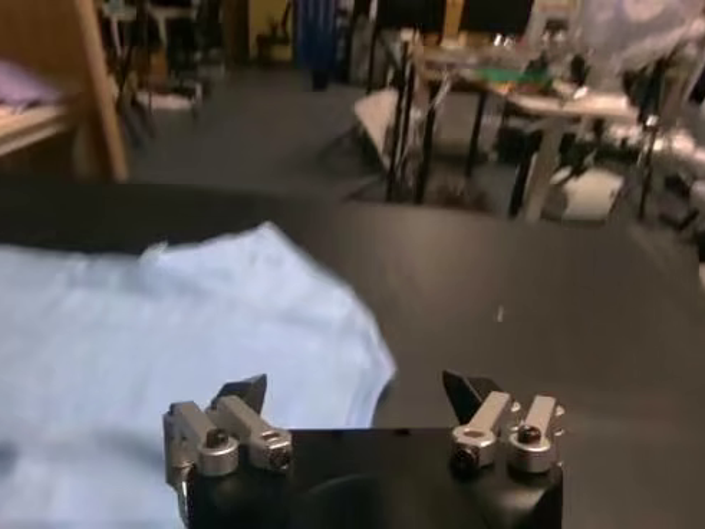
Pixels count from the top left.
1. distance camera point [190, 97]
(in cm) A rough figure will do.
451 centimetres
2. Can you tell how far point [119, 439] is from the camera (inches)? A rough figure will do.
12 inches
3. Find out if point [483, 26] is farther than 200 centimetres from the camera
yes
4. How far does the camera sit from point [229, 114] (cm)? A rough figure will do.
433 centimetres
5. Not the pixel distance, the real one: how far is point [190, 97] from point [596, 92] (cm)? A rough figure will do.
394 centimetres
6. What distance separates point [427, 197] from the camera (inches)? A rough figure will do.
110 inches
